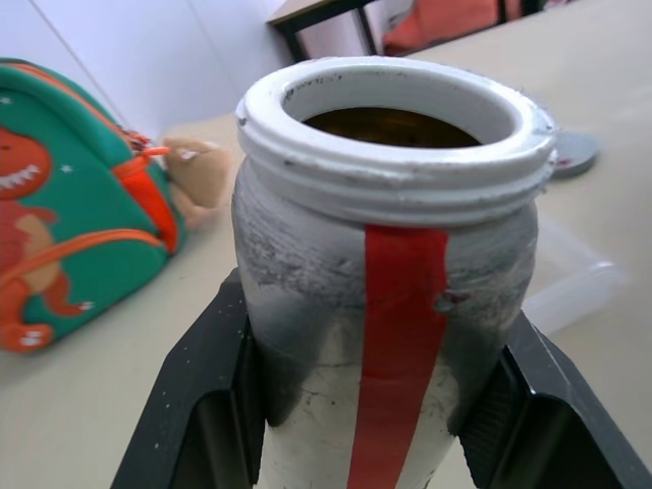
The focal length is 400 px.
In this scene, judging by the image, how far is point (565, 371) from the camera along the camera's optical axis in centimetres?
6.1

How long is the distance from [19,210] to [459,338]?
39.0 centimetres

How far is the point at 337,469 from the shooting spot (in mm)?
73

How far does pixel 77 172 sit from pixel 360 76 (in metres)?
0.356

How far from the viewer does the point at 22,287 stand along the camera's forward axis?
0.355 meters

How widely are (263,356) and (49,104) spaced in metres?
0.353

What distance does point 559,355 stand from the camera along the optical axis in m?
0.064

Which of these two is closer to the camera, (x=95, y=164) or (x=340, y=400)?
(x=340, y=400)

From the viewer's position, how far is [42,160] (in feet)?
1.073

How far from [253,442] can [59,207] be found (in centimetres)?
35.9

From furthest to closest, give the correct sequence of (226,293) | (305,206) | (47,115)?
1. (47,115)
2. (226,293)
3. (305,206)

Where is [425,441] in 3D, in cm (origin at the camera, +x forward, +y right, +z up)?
(6.9, 1.7, -3.4)

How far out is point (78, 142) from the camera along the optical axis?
33.7 cm

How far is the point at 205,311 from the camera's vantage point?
6.9cm

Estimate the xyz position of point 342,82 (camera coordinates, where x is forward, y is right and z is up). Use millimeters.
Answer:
(63, 3, 26)

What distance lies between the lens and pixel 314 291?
0.054m

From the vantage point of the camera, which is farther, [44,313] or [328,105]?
[44,313]

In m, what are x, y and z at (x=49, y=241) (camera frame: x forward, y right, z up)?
(0.351, -0.243, 0.003)

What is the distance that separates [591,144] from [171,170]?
1.232 feet

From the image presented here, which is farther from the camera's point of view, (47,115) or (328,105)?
(47,115)

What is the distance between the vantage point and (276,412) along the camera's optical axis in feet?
0.233

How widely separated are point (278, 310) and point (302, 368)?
1.0cm

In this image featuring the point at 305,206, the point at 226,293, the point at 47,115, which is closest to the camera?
the point at 305,206
